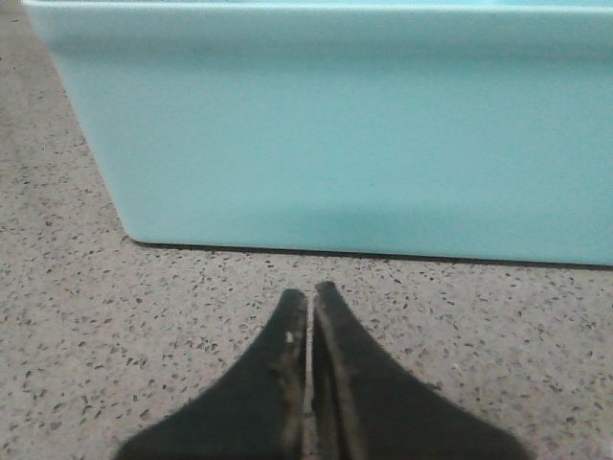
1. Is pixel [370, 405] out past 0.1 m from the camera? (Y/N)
N
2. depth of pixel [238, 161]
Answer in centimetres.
It's 17.5 cm away.
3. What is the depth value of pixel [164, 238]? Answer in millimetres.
Looks like 202 mm.
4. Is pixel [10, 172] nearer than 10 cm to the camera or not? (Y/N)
N
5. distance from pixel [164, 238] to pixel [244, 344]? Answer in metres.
Close to 0.064 m.
